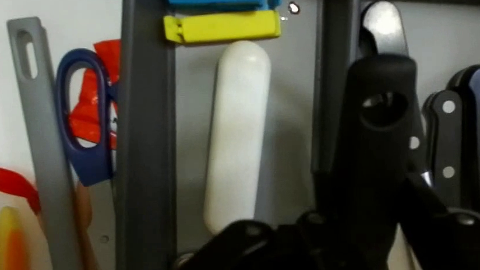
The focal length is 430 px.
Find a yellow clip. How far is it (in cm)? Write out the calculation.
Position in the image: (242, 25)
Edges: (165, 30), (280, 23)
Apparent span = sqrt((280 - 165)^2 + (30 - 23)^2) = 115 px
Real span ≈ 6.3 cm
Depth = focal length * real span / apparent span = 430 * 6.3 / 115 = 23.6 cm
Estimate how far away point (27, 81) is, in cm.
25.0
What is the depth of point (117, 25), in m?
0.257
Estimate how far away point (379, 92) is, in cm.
14.2
